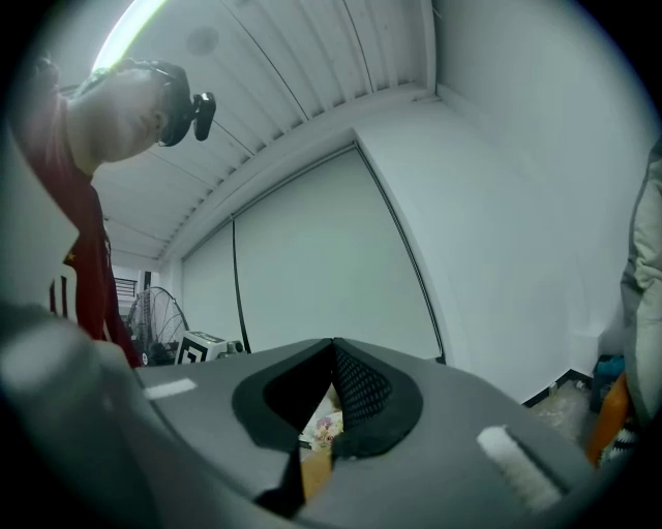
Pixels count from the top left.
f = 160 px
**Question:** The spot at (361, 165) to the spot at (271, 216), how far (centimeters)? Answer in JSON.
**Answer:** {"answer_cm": 103.5}

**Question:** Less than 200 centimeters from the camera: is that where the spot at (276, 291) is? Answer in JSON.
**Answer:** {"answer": true}

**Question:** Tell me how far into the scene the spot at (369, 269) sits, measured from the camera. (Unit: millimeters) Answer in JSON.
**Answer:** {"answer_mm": 1098}

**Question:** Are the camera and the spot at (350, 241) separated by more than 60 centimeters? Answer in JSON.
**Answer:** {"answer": true}

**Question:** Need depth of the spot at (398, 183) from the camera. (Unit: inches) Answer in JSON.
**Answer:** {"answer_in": 37.1}

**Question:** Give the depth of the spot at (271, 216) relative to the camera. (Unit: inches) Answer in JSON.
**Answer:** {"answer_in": 61.1}

